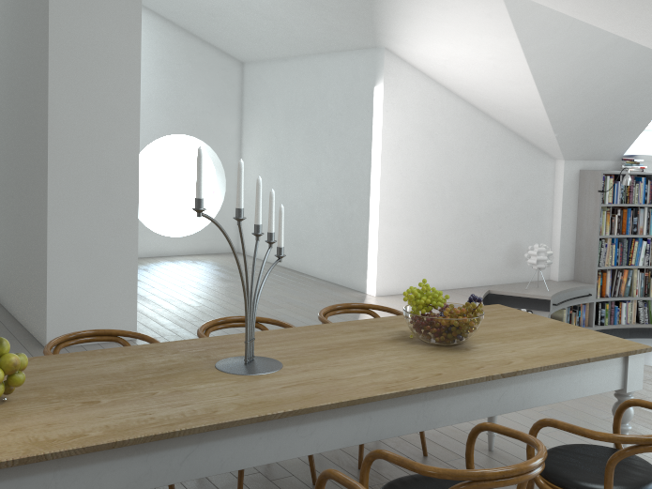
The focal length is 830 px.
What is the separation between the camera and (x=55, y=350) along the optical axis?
12.8 ft

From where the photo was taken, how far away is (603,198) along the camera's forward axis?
32.4ft

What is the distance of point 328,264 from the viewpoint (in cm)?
962

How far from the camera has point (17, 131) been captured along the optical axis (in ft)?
23.5

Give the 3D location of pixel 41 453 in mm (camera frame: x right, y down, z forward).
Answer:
(-798, 586, 2402)

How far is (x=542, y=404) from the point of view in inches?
138

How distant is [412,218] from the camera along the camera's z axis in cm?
896

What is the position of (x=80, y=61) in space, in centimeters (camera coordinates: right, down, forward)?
(-186, -139, 628)

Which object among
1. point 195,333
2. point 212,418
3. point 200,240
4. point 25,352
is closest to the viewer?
point 212,418

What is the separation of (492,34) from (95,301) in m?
4.00

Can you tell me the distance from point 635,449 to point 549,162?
7444 millimetres

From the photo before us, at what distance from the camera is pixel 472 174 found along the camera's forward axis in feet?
30.6

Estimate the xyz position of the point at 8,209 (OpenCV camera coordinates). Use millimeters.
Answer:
(-2845, -315, 7545)

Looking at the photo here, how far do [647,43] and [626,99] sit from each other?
106 inches

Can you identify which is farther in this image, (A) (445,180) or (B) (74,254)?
(A) (445,180)

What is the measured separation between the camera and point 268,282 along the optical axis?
9.42 m

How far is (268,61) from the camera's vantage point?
10.7 metres

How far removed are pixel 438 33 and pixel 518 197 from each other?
287 centimetres

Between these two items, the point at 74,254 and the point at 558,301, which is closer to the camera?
the point at 74,254

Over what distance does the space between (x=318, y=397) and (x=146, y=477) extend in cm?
65

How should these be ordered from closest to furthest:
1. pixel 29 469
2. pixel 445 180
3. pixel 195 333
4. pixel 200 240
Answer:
pixel 29 469 → pixel 195 333 → pixel 445 180 → pixel 200 240

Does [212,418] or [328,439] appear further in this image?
[328,439]

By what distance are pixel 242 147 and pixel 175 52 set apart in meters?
1.57
